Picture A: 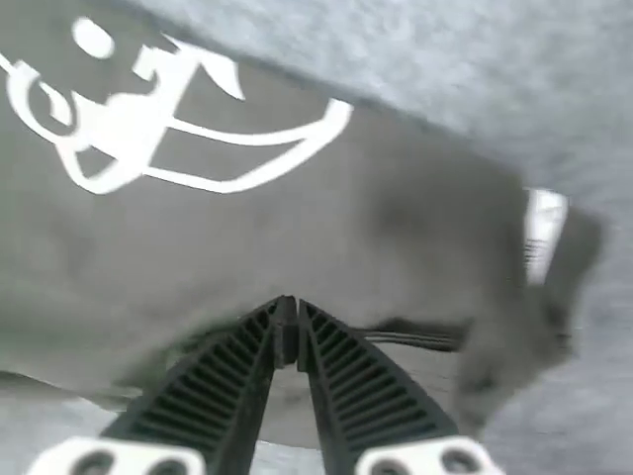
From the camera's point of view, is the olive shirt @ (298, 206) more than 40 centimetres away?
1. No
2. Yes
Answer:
1
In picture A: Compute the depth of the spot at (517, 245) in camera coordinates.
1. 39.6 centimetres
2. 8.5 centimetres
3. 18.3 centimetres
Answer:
3
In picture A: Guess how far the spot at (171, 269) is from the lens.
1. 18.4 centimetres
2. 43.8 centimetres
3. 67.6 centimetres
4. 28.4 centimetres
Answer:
1
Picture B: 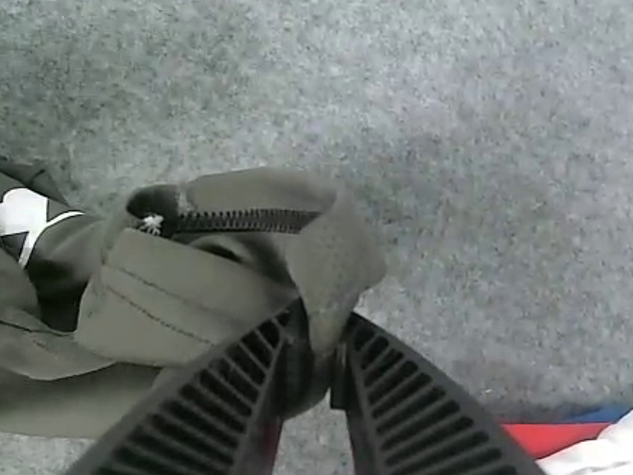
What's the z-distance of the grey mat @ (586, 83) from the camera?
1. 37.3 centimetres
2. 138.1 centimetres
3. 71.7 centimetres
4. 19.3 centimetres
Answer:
1
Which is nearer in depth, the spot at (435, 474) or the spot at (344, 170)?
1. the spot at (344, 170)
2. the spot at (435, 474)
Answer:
2
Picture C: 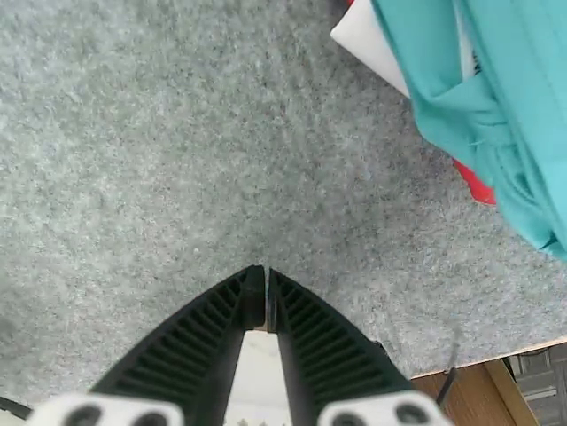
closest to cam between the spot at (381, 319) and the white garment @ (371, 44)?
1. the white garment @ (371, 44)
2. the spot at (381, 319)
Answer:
1
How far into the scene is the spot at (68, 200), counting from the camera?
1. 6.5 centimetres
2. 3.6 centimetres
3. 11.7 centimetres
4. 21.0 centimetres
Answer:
4
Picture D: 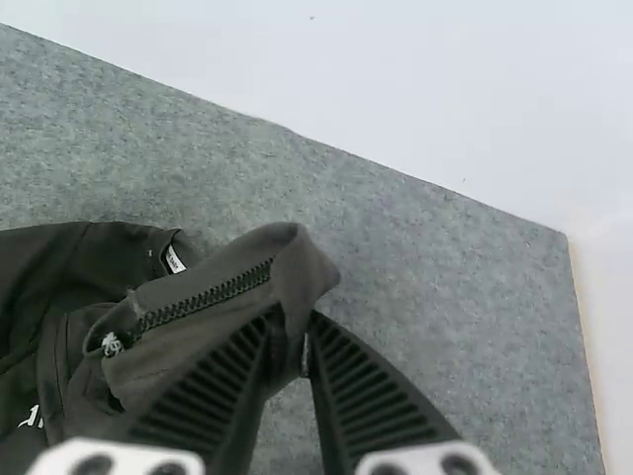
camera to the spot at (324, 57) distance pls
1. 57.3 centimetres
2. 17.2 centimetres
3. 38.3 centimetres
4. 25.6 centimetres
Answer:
3
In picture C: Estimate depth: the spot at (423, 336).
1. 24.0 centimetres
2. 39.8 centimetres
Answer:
1
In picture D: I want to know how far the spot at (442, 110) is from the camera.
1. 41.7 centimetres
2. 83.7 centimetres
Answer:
1
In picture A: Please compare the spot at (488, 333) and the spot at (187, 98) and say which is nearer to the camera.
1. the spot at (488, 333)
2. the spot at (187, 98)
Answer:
2
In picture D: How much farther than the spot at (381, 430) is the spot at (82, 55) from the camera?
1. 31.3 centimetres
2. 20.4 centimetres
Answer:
1
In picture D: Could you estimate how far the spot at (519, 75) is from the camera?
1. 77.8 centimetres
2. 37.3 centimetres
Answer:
2
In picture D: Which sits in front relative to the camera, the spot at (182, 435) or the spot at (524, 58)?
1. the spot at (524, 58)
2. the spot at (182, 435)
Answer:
2
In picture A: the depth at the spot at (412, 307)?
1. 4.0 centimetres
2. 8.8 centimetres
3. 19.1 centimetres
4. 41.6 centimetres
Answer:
3
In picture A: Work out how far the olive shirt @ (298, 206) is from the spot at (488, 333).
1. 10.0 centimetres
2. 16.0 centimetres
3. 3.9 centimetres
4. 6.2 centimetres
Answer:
1
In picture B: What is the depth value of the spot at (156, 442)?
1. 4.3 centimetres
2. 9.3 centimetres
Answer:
2
